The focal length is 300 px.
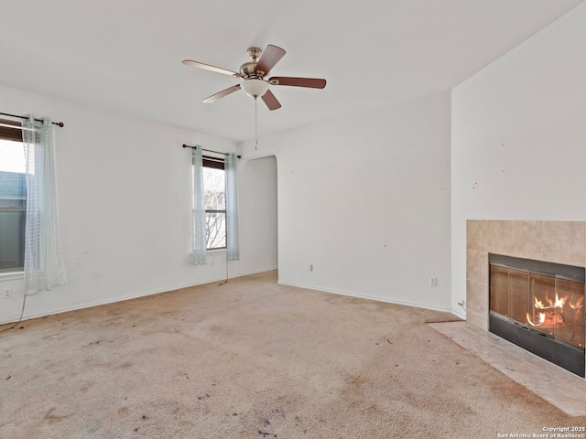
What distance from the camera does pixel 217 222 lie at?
5.59 metres

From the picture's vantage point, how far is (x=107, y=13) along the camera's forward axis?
212 centimetres

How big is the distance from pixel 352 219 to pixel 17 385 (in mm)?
3772

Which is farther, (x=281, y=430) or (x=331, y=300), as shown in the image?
(x=331, y=300)

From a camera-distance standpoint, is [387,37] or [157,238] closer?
[387,37]

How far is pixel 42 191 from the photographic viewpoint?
138 inches

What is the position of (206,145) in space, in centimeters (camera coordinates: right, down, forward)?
(-153, -131, 534)

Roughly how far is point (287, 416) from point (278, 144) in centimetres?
425

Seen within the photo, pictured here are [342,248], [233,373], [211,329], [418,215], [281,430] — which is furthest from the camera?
[342,248]

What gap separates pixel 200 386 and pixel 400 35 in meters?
3.03

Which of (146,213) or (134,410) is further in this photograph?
(146,213)

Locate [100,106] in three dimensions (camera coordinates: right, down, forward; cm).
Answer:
(-251, -147, 393)

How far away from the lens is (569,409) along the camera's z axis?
1785 millimetres

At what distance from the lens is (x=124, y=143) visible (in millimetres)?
4309

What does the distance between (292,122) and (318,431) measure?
13.1 ft

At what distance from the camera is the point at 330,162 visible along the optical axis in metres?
4.58

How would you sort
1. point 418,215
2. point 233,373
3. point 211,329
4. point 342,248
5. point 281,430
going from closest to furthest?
point 281,430
point 233,373
point 211,329
point 418,215
point 342,248

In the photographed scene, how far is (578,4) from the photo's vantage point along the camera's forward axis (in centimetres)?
209

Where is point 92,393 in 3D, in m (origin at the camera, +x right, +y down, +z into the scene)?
(-1.33, 1.16, 2.00)

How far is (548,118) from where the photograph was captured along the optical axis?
236cm

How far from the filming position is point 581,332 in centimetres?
215

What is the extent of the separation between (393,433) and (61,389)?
216cm

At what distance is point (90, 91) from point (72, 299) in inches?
100
